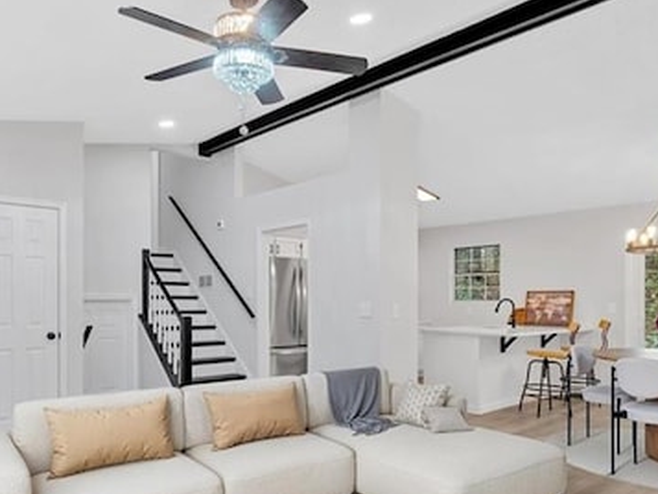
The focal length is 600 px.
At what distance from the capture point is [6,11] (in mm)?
3250

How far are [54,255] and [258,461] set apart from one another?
3.33 m

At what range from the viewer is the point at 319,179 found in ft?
19.0

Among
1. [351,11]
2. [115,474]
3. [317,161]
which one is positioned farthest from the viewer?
[317,161]

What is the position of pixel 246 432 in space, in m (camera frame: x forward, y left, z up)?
(3.47, 0.49, -1.09)

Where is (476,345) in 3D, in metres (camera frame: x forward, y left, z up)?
(6.63, -1.62, -1.10)

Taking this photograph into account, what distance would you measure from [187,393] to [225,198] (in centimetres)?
404

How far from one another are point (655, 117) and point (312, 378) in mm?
3520

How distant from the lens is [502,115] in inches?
213

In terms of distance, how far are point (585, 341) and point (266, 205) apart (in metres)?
4.39

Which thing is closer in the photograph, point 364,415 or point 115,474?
point 115,474

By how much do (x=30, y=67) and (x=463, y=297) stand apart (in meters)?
6.98

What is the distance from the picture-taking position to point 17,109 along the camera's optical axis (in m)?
4.95

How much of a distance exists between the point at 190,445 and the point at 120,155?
504 centimetres

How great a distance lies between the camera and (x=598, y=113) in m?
5.13

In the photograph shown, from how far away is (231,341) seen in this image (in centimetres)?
725

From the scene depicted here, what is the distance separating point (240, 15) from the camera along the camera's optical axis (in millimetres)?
2998

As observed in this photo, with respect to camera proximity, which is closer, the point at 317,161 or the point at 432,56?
the point at 432,56

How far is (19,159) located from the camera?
533 centimetres

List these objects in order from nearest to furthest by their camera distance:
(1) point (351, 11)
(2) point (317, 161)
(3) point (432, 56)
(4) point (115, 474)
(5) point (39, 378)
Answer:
(4) point (115, 474)
(1) point (351, 11)
(3) point (432, 56)
(5) point (39, 378)
(2) point (317, 161)

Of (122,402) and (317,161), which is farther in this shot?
(317,161)

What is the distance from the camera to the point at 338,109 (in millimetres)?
5932

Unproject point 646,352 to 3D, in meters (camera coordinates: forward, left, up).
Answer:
(5.33, -2.81, -0.95)
